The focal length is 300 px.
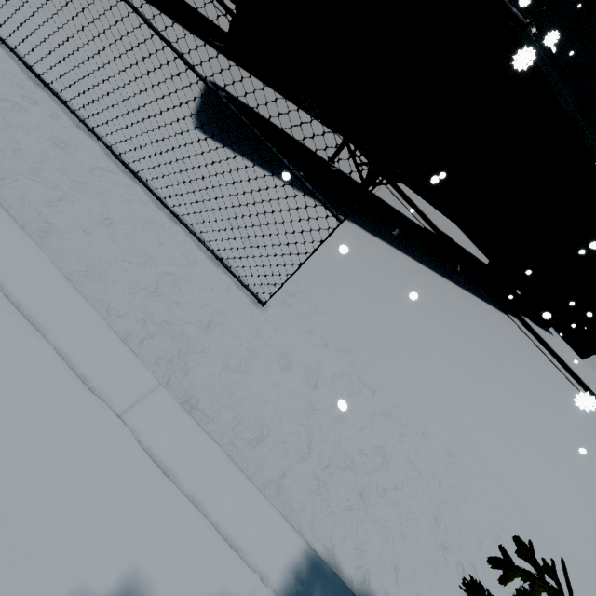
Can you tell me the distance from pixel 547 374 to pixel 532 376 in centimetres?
169

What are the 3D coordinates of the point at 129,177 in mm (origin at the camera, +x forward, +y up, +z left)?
(3436, 1390, 1938)

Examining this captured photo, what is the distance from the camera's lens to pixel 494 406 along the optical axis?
6000mm

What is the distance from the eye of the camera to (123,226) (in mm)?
2982

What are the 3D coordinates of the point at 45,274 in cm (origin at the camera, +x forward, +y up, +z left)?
(214, 17, 182)

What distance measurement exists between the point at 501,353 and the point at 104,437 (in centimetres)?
924

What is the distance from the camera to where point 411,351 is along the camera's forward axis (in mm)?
5238

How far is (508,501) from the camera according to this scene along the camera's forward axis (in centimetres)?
442

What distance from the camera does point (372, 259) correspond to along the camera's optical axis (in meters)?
6.55

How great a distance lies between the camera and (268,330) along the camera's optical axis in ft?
11.0

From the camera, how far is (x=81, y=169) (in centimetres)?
309

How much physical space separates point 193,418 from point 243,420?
514mm

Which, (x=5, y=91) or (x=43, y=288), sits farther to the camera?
(x=5, y=91)

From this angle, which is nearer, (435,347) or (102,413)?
(102,413)

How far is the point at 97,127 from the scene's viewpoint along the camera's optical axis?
337cm

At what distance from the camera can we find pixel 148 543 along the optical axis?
1.69 meters

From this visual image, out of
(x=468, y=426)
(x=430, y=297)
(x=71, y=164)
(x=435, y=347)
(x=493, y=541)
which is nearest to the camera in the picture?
(x=71, y=164)

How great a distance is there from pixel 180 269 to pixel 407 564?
3556 mm

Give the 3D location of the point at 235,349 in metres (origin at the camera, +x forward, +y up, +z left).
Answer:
(2.94, -0.51, 0.62)

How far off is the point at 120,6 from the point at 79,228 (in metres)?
6.74

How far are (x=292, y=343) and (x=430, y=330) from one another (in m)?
3.98

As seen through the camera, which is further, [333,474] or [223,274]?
[223,274]

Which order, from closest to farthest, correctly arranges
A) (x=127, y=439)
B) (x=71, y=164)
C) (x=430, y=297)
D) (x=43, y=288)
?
(x=127, y=439), (x=43, y=288), (x=71, y=164), (x=430, y=297)
